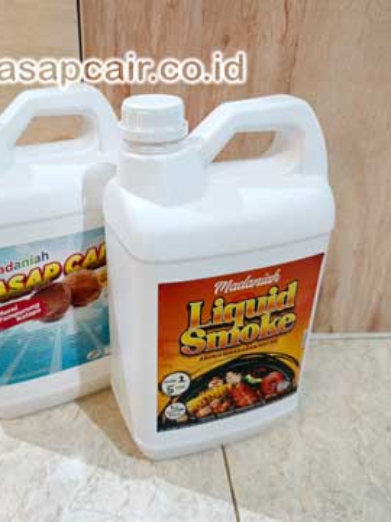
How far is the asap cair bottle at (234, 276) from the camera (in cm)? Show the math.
Opposite edges: (167, 94), (167, 458)
Physical span ≈ 34.4 cm
Apparent span = 458 - 94 = 364 px
Focal length ≈ 460 px
Distance from the camera = focal length × physical span / apparent span = 460 × 34.4 / 364 = 43.5 cm
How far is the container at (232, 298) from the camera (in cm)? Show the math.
Opposite edges: (175, 96), (175, 456)
Physical span ≈ 34.0 cm
Apparent span = 456 - 96 = 360 px
Distance from the camera = focal length × physical span / apparent span = 460 × 34.0 / 360 = 43.4 cm
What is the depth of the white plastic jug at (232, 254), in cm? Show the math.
Opposite edges: (175, 96), (175, 456)
Physical span ≈ 34.0 cm
Apparent span = 456 - 96 = 360 px
Distance from the camera = focal length × physical span / apparent span = 460 × 34.0 / 360 = 43.4 cm
